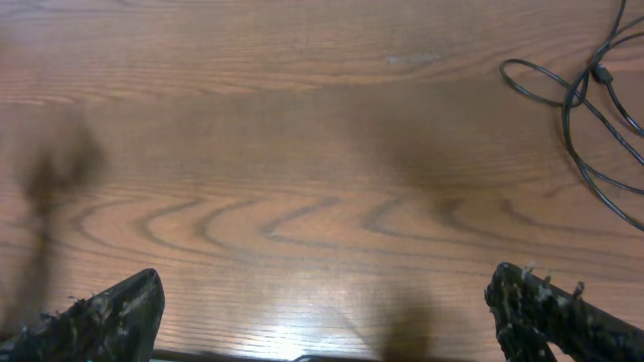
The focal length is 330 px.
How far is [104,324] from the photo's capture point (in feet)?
0.231

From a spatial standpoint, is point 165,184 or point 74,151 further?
point 74,151

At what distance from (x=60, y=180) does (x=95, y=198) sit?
81 millimetres

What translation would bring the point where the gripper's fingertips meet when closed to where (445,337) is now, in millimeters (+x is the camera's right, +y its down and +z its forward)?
(146, 147, 279)

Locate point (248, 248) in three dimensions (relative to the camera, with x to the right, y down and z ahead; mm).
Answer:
(-96, 95, 445)

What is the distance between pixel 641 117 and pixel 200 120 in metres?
0.613

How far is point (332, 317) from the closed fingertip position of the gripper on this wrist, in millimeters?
334

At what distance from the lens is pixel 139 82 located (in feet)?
1.879

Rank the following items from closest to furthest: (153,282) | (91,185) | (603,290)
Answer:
(153,282) → (603,290) → (91,185)

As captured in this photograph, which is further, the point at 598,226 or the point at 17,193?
the point at 17,193

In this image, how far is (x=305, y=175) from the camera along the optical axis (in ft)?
1.527

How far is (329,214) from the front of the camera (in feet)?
1.448

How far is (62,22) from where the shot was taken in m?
0.659

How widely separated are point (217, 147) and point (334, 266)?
0.833 feet

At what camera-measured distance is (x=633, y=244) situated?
0.371m

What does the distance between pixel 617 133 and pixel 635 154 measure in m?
0.032

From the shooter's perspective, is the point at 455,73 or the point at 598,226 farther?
the point at 455,73

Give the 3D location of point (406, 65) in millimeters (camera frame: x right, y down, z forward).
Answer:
(133, -173, 496)

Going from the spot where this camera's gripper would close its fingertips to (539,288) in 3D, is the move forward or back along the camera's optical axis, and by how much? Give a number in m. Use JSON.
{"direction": "back", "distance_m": 0.019}

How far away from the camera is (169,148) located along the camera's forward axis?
51.8cm

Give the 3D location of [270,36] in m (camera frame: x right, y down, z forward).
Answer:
(-0.083, -0.245, 0.558)

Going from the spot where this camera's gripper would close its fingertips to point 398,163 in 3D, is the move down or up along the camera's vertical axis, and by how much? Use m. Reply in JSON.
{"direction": "up", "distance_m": 0.057}

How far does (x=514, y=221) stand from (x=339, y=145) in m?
0.245

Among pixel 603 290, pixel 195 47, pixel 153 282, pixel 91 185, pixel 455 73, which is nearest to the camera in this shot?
pixel 153 282

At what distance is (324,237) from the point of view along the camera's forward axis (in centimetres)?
43.3

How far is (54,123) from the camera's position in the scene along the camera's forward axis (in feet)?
1.885

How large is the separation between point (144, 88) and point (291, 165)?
31.3 cm
